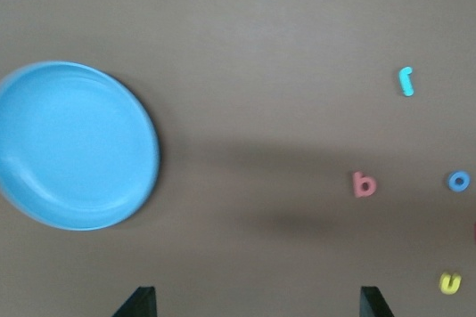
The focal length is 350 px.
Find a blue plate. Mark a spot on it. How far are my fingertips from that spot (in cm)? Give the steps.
Where the fingertips would meet: at (259, 293), depth ≈ 16.4 cm
Blue plate: at (77, 148), depth ≈ 41.1 cm
Forward = object depth - fingertip depth = 41.1 - 16.4 = 24.7 cm
Right of the fingertips ≈ -23.4 cm
Down from the fingertips ≈ -8.0 cm
Total distance = √(forward² + right² + down²) = √(24.7² + (-23.4)² + (-8.0)²) = 35.0 cm
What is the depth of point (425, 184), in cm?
43.1
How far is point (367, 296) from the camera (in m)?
0.138
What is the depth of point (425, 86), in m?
0.406
